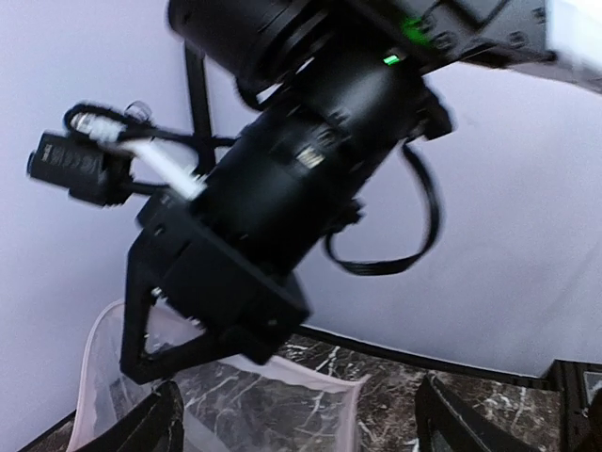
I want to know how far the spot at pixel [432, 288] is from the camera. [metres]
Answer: about 0.52 metres
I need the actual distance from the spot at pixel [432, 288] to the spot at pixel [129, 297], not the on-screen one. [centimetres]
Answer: about 50 centimetres
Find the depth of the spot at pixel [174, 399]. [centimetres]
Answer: about 9 centimetres
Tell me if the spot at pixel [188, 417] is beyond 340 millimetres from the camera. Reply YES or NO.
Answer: YES
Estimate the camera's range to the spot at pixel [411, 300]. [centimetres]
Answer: about 55 centimetres
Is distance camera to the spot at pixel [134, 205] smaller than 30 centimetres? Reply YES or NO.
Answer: NO
